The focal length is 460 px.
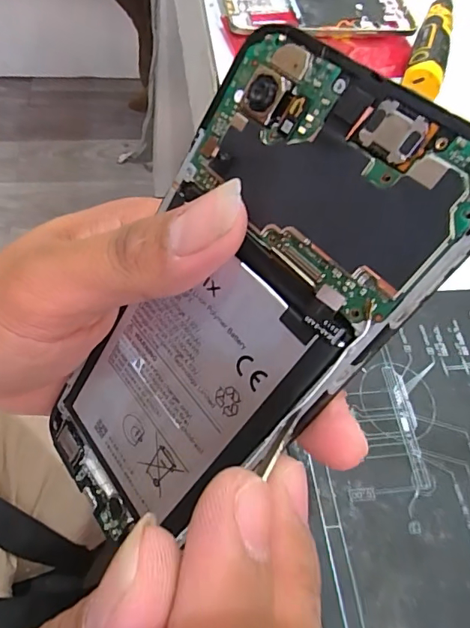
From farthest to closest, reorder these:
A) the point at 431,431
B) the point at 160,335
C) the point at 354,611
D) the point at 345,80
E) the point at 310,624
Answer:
the point at 431,431
the point at 354,611
the point at 160,335
the point at 345,80
the point at 310,624

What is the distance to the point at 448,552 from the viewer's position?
0.757ft

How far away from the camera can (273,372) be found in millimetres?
117

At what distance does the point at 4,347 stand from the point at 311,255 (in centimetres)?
9.1

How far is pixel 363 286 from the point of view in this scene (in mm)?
103

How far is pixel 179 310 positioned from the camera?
13.4 centimetres

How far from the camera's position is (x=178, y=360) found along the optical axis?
0.14 metres

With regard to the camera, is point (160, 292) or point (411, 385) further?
point (411, 385)

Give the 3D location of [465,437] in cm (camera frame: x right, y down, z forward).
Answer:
(12.1, 6.5, 25.9)

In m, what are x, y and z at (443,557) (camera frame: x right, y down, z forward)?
(0.096, 0.114, 0.229)

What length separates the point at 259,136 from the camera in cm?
11.5

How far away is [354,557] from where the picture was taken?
0.22 m

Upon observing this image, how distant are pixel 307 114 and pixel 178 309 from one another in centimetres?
6.2

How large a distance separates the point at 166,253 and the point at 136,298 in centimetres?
1.9

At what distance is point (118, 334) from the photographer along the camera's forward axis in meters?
0.15

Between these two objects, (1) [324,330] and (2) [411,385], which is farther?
(2) [411,385]

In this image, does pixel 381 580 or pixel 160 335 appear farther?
pixel 381 580

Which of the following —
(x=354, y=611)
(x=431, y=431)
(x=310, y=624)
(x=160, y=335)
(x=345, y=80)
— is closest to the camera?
(x=310, y=624)

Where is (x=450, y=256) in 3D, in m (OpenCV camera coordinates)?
(0.041, -0.011, 0.095)

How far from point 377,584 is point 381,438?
67 mm

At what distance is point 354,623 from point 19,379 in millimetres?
180

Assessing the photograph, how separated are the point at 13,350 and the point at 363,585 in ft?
0.61

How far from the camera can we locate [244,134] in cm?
11.8
